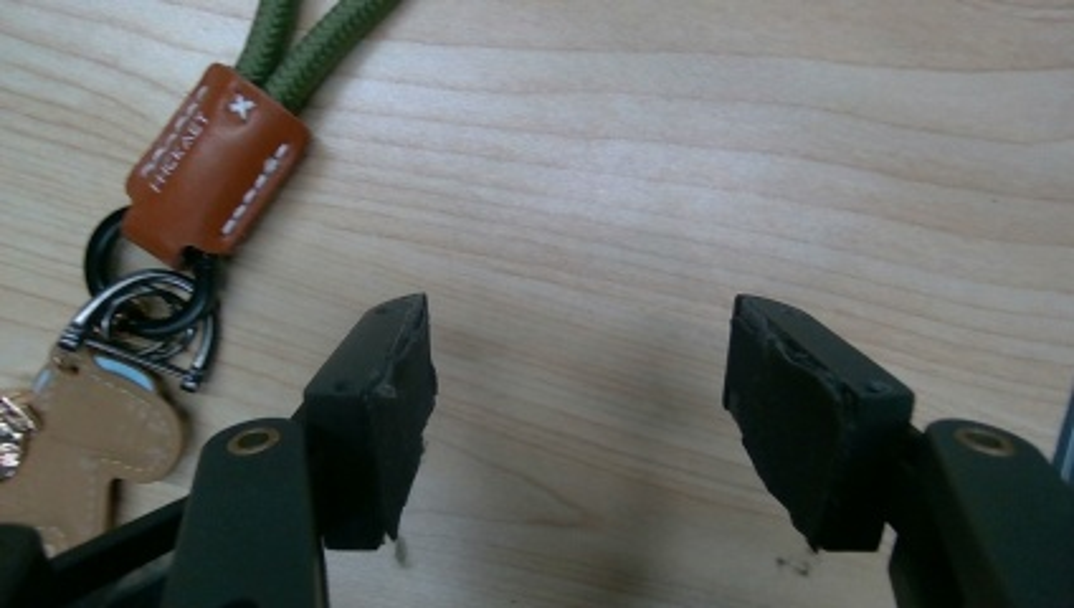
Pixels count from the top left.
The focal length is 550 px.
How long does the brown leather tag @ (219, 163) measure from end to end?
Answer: 3.8 centimeters
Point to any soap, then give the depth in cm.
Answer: I can't find the soap in this picture.
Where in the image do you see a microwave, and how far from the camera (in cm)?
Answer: I can't spot any microwave.
